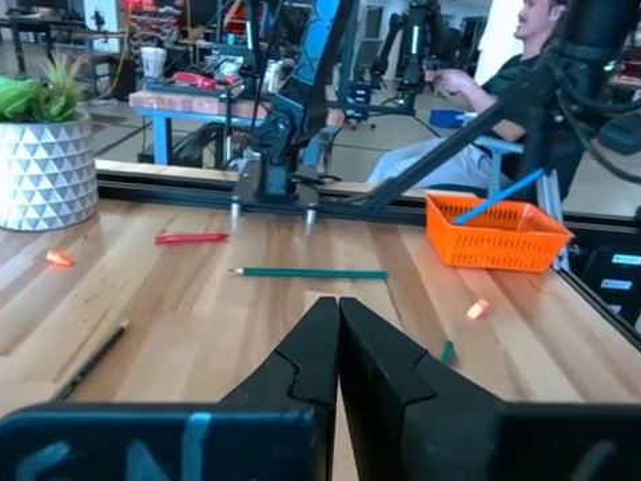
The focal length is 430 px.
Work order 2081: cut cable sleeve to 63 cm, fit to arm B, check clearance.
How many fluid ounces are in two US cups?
16 fluid ounces
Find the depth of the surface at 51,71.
50.0cm
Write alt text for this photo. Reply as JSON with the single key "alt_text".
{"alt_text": "A black robot gripper over a wooden table with scattered pencils, an orange basket and a potted plant, with a workshop behind."}
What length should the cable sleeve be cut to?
63 cm
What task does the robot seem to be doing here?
Probably putting pencils in the basket
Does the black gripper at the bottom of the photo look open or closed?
Closed
